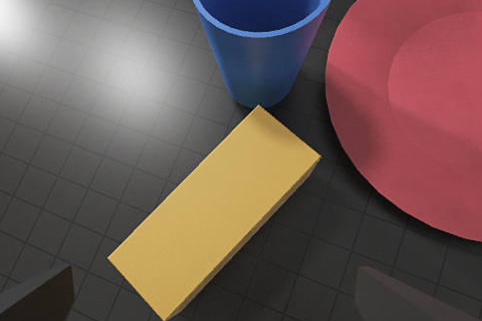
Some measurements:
**Gripper needs to face the cup seen at (262,3). What's the shift across and up/down? No need to be exact.**
Right 3 cm, then up 13 cm.

**Is the block or the plate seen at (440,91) nearer my end effector?**
The block.

**How far must the jaws travel forward to reach the level of the surface at (468,307)? No need to be exact.**
10 cm.

**If the gripper were to line up with the surface at (468,307), would it shift left or right?**
Right.

